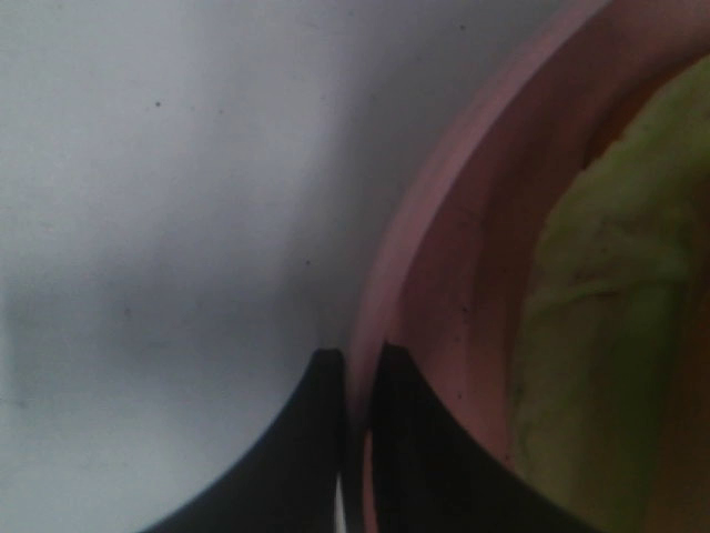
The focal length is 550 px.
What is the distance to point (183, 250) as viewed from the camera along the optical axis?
11.6 cm

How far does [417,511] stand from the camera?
6.4 centimetres

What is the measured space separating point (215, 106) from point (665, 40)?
89mm

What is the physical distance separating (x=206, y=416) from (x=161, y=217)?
47 mm

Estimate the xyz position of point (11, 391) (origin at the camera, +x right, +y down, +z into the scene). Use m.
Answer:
(-0.071, 0.030, 0.116)

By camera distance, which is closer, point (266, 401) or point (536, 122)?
point (536, 122)

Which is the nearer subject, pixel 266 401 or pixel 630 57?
pixel 630 57

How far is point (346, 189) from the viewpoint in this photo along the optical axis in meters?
0.121

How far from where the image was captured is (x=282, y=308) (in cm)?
12.5

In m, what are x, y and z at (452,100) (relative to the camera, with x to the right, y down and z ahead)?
(0.021, -0.032, 0.121)

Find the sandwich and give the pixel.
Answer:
[599,333]

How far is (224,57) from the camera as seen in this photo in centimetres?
10.9

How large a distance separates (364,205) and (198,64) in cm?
4.4

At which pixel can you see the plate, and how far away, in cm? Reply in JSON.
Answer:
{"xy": [444, 222], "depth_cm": 10.9}

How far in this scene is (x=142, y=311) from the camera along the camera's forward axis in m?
0.118

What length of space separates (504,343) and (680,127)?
5.4cm

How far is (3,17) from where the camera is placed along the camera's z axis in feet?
0.325

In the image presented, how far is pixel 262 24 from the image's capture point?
0.358 ft
